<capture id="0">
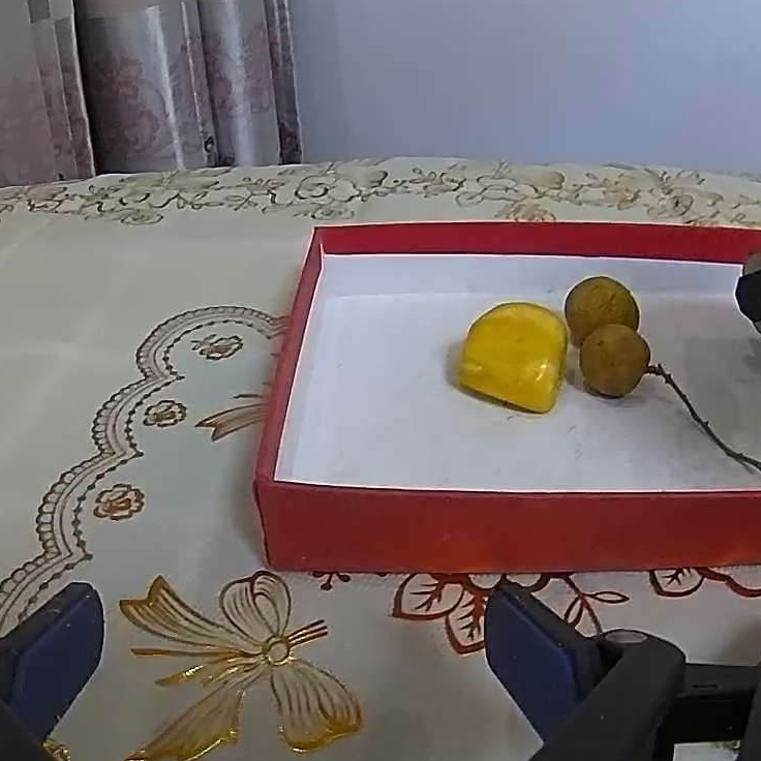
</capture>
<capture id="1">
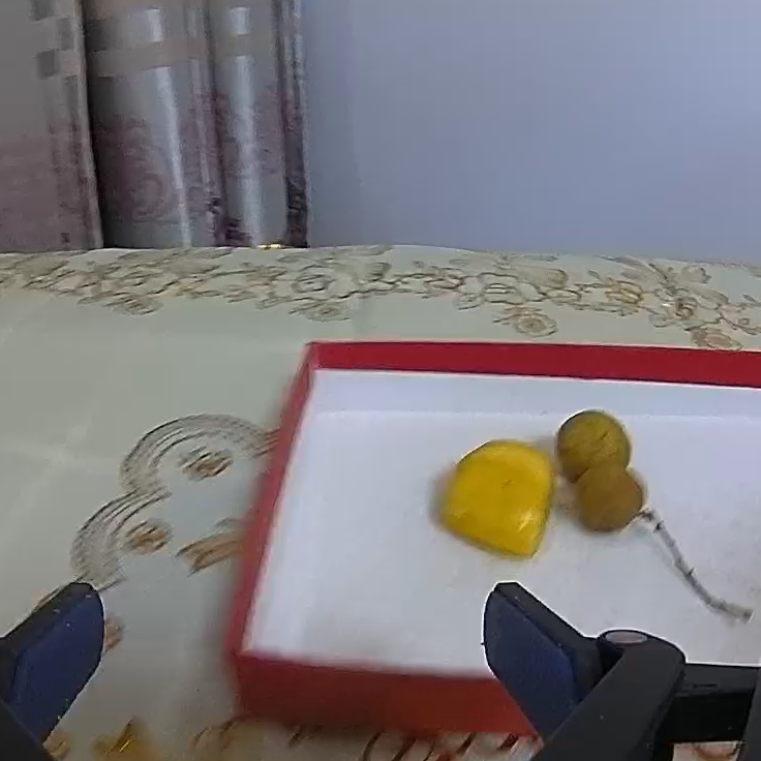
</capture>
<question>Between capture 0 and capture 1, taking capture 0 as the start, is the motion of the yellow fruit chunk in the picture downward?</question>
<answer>yes</answer>
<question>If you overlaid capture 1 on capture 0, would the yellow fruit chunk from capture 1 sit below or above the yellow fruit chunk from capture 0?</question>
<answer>below</answer>
